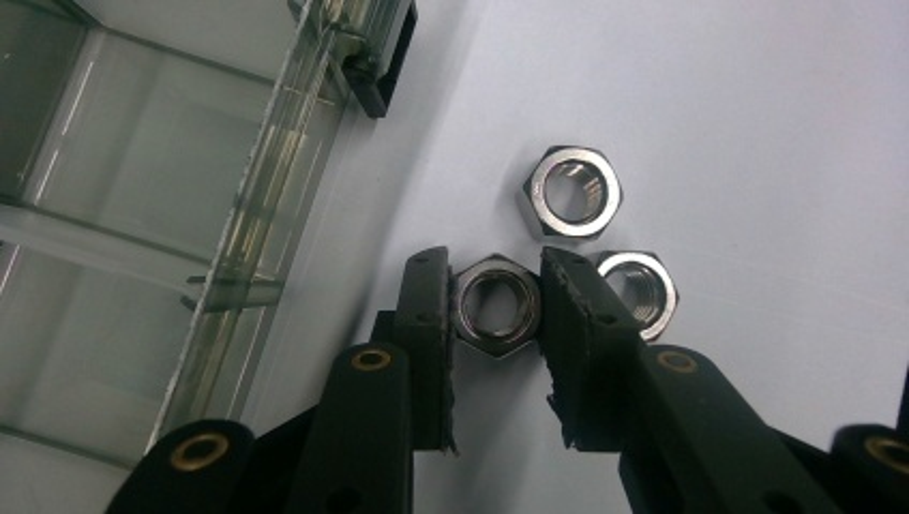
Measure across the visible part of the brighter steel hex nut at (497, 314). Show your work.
Actual size ≈ 2.0 cm
Edges: (497, 255), (497, 356)
Size in pixels = 356 - 255 = 101 px
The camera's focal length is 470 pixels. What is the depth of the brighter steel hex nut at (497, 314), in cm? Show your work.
Distance from the camera = focal length · actual size / size in pixels = 470 · 2.0 / 101 = 9.3 cm
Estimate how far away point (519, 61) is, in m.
0.116
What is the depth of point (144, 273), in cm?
10.6
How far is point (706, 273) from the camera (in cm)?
11.5
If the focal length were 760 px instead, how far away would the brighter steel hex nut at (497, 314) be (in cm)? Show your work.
Distance from the camera = focal length · actual size / size in pixels = 760 · 2.0 / 101 = 15.0 cm
